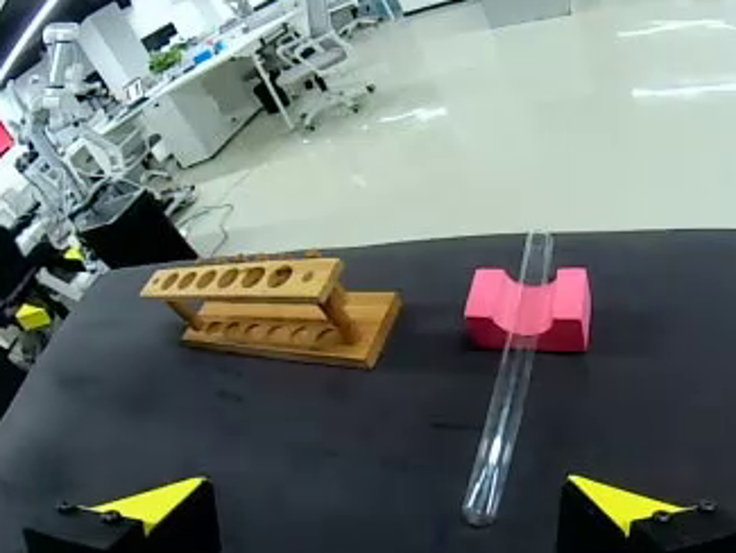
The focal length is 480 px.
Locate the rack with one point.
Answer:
[272,304]

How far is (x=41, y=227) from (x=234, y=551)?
2.40 meters

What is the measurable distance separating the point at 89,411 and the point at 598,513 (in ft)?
1.90

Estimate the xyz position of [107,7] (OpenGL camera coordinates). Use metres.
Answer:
(-3.561, 3.699, -5.046)

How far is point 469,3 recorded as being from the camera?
4411 mm

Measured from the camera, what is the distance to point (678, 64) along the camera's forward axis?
2.11 meters

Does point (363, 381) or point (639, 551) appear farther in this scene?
point (363, 381)

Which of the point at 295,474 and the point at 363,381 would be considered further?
the point at 363,381

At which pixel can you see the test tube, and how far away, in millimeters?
(508, 388), 296 millimeters

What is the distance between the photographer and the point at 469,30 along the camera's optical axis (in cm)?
369.1

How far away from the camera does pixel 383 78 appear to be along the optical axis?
11.375ft

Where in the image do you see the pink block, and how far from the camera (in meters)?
(526, 304), 0.308 meters

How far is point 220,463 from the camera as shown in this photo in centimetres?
35.3

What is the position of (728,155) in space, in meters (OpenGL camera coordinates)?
(1.443, 0.534, -1.500)

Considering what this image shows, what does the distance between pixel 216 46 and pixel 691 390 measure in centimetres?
441.5

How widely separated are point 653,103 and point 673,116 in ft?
0.54

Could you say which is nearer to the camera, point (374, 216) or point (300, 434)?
point (300, 434)

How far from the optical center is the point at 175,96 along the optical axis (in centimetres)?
349.4

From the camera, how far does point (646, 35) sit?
8.181 ft

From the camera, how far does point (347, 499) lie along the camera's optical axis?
287 millimetres
